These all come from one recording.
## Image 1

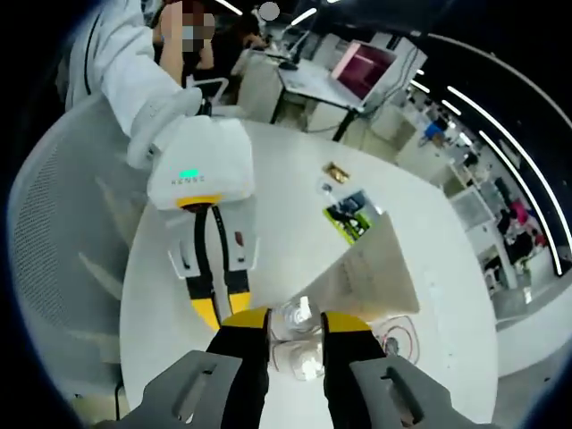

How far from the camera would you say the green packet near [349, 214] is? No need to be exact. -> 38 cm, roughly.
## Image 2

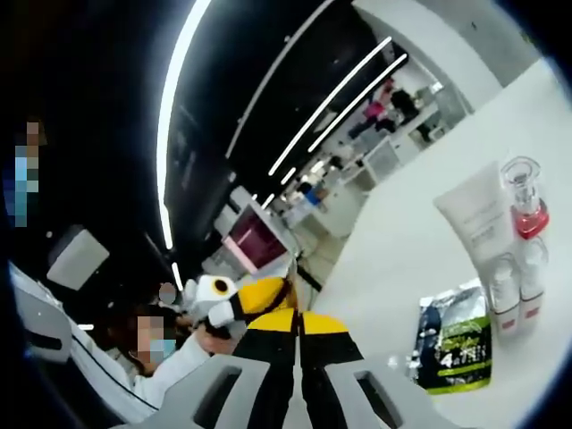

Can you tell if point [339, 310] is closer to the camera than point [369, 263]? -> Yes.
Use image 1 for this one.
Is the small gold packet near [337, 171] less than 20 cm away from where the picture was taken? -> No.
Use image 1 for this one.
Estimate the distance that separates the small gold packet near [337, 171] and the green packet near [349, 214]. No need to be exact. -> Roughly 14 cm in a straight line.
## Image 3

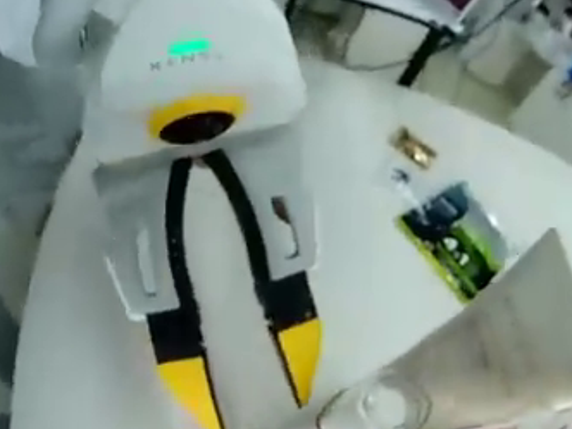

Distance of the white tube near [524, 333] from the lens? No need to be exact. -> Maybe 10 cm.
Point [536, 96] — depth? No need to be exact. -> That's 227 cm.
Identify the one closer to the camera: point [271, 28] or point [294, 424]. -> That's point [271, 28].
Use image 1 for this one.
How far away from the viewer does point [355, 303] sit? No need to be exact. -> Around 11 cm.
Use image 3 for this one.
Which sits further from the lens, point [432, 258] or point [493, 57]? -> Probably point [493, 57].
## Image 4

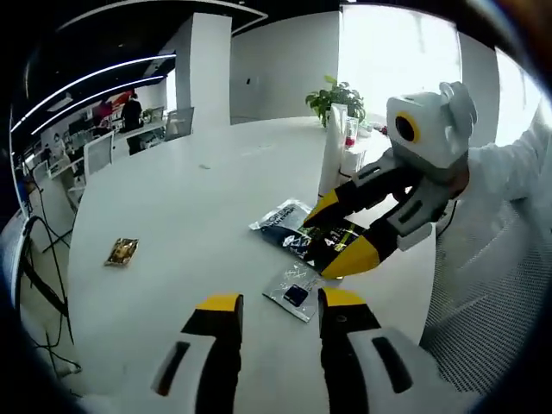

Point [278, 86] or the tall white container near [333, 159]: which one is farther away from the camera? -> Farther: point [278, 86]
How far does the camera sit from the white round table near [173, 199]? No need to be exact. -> Somewhere near 35 cm.
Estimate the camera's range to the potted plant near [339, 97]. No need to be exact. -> 89 cm, roughly.
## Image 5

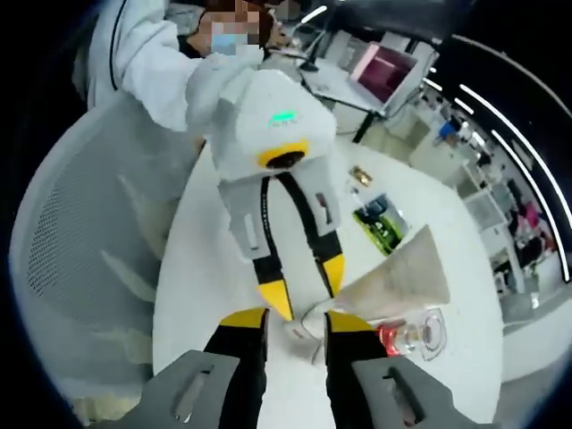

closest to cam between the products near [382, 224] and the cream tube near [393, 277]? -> Looks like the cream tube.
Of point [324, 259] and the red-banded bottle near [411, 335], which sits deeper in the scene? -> Point [324, 259], I'd say.
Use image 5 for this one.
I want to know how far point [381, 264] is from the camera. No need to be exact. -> Around 15 cm.
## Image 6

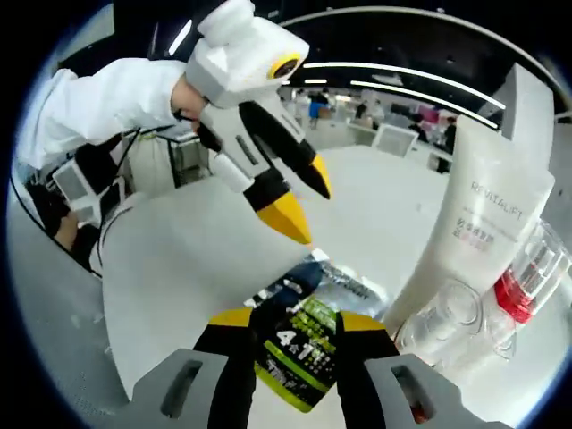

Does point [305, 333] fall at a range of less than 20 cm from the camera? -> Yes.
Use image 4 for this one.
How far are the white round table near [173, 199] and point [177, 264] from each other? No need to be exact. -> Around 18 cm.
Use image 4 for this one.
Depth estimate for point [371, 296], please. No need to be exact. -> Its depth is about 18 cm.
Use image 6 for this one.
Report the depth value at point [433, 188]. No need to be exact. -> Point [433, 188] sits about 51 cm away.
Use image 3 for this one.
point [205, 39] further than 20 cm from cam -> No.
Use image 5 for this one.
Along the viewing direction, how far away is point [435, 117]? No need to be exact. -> That's 201 cm.
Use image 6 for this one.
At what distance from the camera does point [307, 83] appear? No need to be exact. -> I'd estimate 365 cm.
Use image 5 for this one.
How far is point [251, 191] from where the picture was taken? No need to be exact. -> Around 14 cm.
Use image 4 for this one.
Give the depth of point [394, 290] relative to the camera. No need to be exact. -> That's 19 cm.
